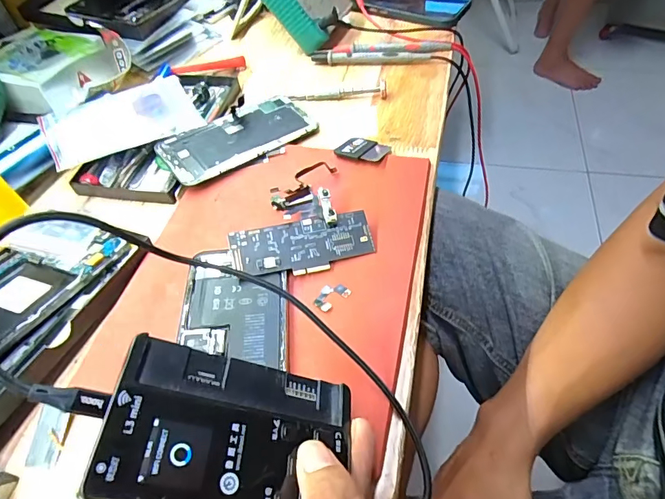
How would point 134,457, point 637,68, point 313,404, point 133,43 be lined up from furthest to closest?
1. point 637,68
2. point 133,43
3. point 313,404
4. point 134,457

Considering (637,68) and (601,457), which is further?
(637,68)

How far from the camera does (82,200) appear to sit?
38.2 cm

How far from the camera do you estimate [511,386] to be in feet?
1.16

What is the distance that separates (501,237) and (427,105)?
147 mm

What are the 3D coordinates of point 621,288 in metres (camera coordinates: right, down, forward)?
(0.227, 0.031, 0.338)

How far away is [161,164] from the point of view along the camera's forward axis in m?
0.39

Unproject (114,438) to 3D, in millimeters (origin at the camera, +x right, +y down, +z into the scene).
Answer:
(-80, 70, 158)

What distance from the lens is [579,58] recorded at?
1.71 metres

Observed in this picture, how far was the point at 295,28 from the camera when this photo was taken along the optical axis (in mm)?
478

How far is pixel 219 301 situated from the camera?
284mm

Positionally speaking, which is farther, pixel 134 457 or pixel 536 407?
pixel 536 407

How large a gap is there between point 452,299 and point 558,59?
1623 millimetres

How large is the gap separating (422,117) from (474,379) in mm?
253

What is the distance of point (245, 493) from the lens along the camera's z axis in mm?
169

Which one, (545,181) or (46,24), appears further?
(545,181)

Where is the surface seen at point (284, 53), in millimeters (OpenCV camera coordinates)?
(-57, -233, 511)

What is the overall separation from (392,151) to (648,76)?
72.73 inches

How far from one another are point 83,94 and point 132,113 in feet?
0.32

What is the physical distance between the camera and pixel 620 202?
138.0cm

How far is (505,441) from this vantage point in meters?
0.33

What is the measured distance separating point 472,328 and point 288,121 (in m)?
0.26

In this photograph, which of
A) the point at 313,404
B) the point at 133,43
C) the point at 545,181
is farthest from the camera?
the point at 545,181
